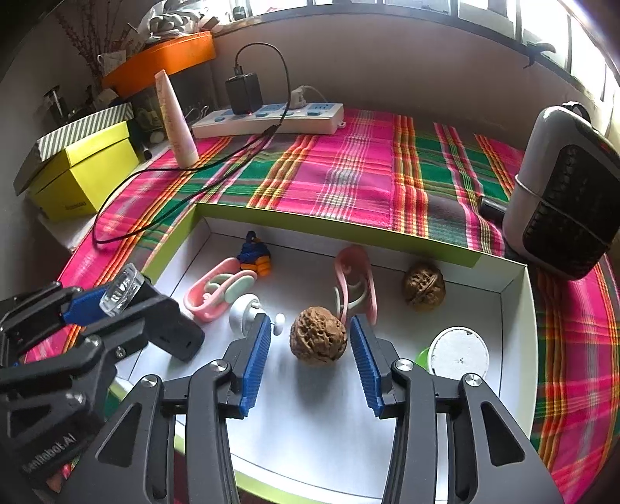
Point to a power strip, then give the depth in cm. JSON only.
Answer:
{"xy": [267, 118], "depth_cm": 29.7}

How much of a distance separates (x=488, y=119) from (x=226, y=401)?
1.775 ft

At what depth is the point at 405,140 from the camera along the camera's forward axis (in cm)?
27.0

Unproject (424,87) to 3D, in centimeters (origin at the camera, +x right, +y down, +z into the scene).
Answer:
(21.5, -31.9, 31.8)

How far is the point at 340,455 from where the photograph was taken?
3.59 inches

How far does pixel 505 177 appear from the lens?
0.22 meters

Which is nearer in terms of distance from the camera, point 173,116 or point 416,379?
point 416,379

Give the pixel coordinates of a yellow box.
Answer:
(83, 170)

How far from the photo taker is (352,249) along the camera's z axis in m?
0.14

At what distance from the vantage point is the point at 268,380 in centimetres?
12.1

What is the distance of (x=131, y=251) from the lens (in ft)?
0.65

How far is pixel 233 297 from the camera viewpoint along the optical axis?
0.14m

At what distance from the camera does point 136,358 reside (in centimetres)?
12.9

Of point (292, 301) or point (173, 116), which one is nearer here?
point (292, 301)

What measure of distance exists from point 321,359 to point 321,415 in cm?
3.5

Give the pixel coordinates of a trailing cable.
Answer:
(154, 186)

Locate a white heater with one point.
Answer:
(561, 193)

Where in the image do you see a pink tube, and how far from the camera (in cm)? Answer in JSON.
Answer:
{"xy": [176, 124], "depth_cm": 23.3}

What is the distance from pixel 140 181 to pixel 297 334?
0.35 metres

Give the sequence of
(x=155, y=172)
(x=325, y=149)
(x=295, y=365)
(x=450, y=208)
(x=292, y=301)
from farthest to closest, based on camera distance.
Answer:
(x=155, y=172) → (x=325, y=149) → (x=450, y=208) → (x=292, y=301) → (x=295, y=365)

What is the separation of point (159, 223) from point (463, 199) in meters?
0.31

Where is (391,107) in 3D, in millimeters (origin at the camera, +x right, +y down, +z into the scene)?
(163, -296, 375)

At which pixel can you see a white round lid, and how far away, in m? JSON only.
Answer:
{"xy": [458, 351], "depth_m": 0.088}
